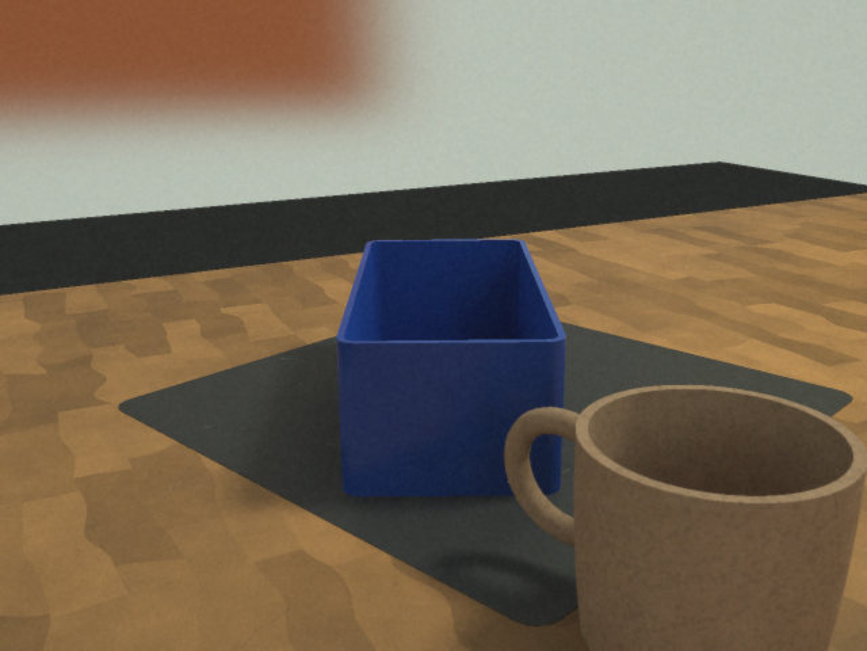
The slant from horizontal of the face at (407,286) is 90 degrees.
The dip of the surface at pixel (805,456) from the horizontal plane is 89 degrees.
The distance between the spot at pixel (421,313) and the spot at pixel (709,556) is 14 inches.
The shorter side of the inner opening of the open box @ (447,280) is 4 inches.
